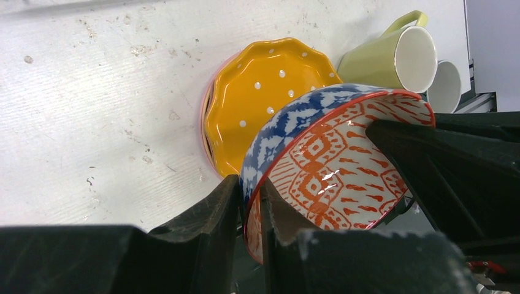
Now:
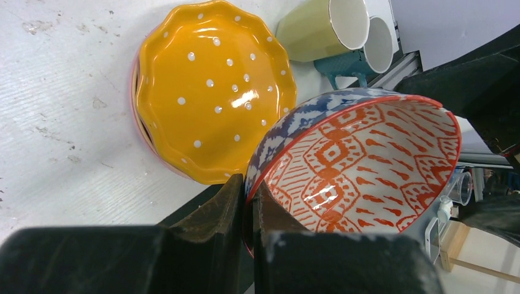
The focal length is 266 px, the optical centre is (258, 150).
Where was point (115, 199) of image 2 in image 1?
[172, 199]
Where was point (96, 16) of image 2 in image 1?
[184, 43]
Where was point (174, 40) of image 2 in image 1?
[245, 70]
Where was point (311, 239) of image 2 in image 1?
on the gripper
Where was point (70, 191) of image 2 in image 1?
[139, 186]
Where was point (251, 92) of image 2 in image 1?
hidden
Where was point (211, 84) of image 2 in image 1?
[271, 111]
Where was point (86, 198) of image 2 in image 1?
[150, 193]
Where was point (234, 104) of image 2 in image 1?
hidden
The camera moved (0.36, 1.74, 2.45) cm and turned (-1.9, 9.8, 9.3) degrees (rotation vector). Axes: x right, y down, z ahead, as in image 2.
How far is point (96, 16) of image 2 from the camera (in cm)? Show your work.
Same point in image 1: (184, 43)
Lens distortion: small
Corrected for the turn = (184, 43) rotated by (1.9, -9.8, -9.3) degrees = (112, 43)
Shift in y = 43 − 16 = 27 px
Pixels from centre = 43 − 150 = -107 px
Depth = (focal length × move down − pixels from centre × move ahead) ÷ shift = (266 × 1.74 − (-107) × 2.45) ÷ 27 = (462.84 − (-262.15)) ÷ 27 = 724.99 ÷ 27 = 26.9 cm
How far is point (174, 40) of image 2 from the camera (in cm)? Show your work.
Same point in image 1: (245, 70)
Lens distortion: small
Corrected for the turn = (245, 70) rotated by (1.9, -9.8, -9.3) degrees = (184, 65)
Shift in y = 65 − 40 = 25 px
Pixels from centre = 65 − 150 = -85 px
Depth = (focal length × move down − pixels from centre × move ahead) ÷ shift = (266 × 1.74 − (-85) × 2.45) ÷ 25 = (462.84 − (-208.25)) ÷ 25 = 671.09 ÷ 25 = 26.8 cm
